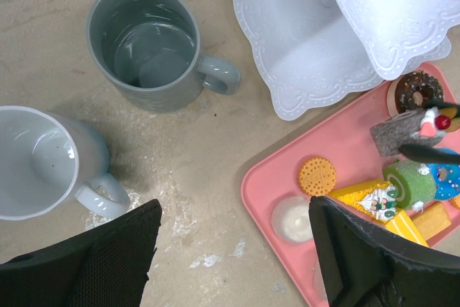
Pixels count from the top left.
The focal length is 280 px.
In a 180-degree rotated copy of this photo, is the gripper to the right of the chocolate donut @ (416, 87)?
yes
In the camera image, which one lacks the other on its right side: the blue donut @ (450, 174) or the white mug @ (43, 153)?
the blue donut
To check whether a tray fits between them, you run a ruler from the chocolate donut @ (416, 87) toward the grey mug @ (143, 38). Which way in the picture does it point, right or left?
left
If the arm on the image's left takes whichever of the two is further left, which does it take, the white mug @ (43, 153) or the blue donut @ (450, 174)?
the white mug
